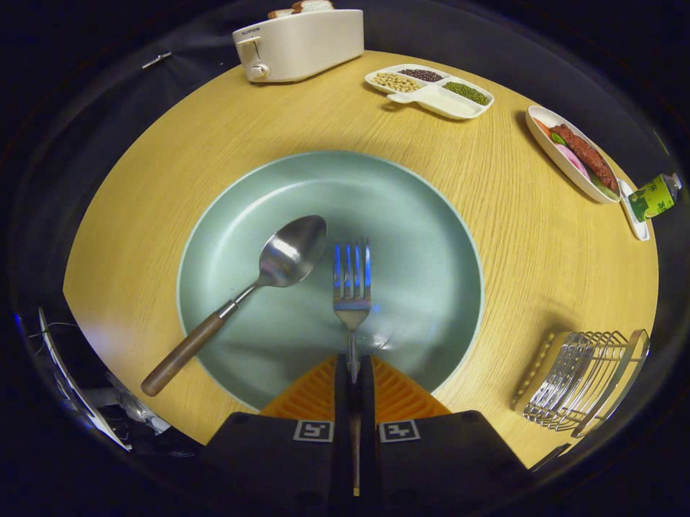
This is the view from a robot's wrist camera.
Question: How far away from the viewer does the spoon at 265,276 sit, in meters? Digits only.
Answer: 0.154

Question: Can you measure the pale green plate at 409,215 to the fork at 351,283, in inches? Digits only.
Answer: 2.7

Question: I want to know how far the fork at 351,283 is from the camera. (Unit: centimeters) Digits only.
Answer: 15.2

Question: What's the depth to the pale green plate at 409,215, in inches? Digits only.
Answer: 6.4

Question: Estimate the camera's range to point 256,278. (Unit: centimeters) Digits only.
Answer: 15.8

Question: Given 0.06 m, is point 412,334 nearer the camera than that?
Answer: No

